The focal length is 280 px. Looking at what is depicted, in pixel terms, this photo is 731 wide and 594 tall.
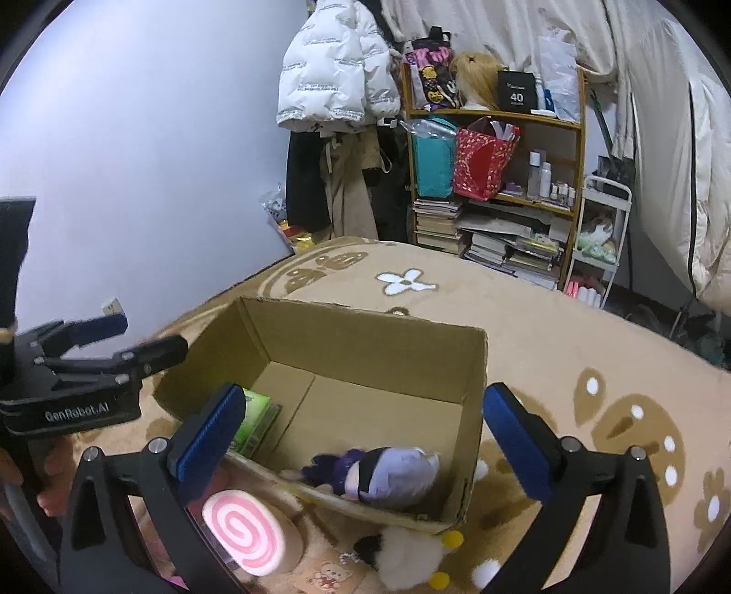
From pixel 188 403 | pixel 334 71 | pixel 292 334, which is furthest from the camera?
pixel 334 71

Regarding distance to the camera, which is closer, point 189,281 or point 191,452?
point 191,452

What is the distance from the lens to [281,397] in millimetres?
299

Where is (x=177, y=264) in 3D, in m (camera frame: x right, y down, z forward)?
(-0.809, -0.166, 1.021)

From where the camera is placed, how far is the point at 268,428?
0.269m

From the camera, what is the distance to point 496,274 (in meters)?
0.479

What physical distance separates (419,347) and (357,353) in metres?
0.064

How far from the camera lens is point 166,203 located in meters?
0.892

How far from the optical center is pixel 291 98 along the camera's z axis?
71.5 cm

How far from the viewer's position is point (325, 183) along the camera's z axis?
44.06 inches

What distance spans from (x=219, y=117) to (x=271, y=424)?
1239 mm

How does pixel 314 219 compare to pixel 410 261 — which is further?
pixel 314 219

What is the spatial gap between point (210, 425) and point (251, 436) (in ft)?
0.645

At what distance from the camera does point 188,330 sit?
1.431 ft

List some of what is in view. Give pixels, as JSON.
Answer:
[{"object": "box", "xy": [475, 392]}]

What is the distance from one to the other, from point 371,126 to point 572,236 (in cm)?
91.4

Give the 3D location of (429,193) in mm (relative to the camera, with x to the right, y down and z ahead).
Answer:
(261, -437, 1046)

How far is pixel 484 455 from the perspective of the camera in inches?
8.70
